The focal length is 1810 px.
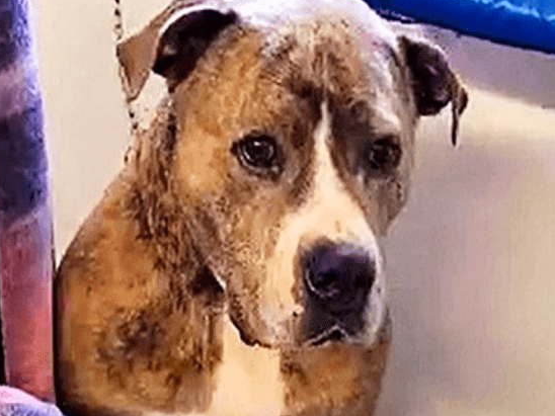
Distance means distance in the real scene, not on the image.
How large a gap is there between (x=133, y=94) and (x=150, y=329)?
22 centimetres

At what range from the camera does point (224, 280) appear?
1483mm

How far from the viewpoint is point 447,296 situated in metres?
1.85

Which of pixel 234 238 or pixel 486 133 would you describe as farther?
pixel 486 133

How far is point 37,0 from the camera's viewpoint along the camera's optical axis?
2.04 metres

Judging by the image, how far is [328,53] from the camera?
146 cm

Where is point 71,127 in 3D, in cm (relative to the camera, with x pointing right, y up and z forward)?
(-24, 9, 207)

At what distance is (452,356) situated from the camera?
6.14ft

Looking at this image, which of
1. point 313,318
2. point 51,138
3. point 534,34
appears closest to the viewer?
point 313,318

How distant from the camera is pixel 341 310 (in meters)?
1.41

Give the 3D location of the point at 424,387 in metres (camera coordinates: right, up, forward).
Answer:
(0.15, -0.19, 1.89)

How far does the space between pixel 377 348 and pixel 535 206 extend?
0.93 feet

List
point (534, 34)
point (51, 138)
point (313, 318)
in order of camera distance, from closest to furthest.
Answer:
point (313, 318)
point (534, 34)
point (51, 138)

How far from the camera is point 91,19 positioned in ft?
6.64

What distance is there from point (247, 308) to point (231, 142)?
13cm

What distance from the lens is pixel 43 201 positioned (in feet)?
4.98

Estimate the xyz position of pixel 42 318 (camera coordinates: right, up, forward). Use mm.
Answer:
(-198, -93, 1524)

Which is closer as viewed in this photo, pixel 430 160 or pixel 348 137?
pixel 348 137

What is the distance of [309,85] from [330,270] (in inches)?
6.3

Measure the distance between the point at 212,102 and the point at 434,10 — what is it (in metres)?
0.33

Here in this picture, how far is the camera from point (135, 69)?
146cm

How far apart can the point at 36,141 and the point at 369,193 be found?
28cm
